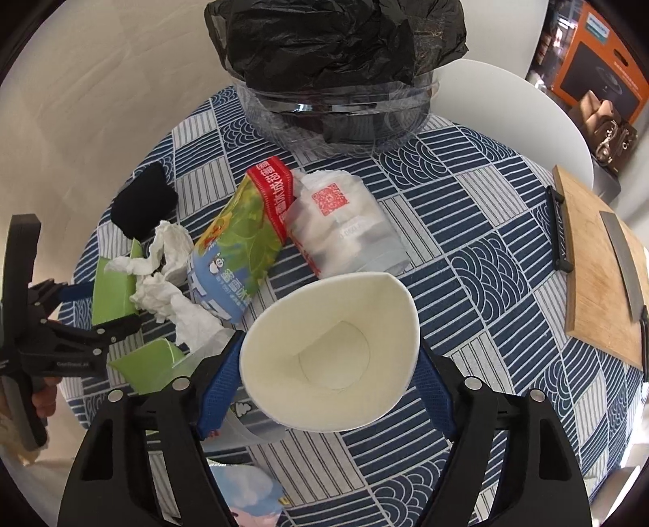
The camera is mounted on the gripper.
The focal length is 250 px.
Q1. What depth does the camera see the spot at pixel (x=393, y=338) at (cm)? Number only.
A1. 10.6

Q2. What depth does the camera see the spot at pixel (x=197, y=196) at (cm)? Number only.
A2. 24.9

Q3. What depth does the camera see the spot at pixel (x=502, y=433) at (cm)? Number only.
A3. 13.8

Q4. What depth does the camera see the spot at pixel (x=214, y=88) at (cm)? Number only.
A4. 52.5

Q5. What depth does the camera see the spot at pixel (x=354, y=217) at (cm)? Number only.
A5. 15.1

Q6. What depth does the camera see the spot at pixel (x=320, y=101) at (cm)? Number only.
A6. 16.3

